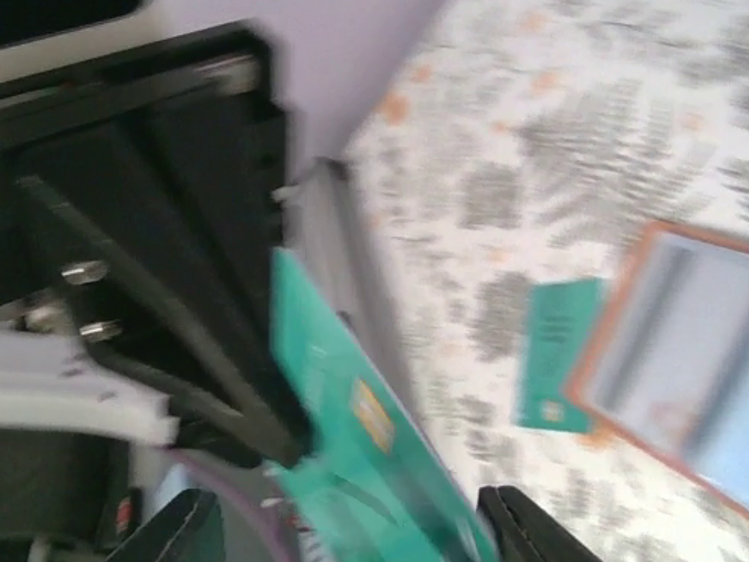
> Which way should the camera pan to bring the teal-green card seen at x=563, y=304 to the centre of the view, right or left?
right
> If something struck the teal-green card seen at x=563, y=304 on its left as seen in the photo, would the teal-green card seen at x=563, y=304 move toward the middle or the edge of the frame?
the edge
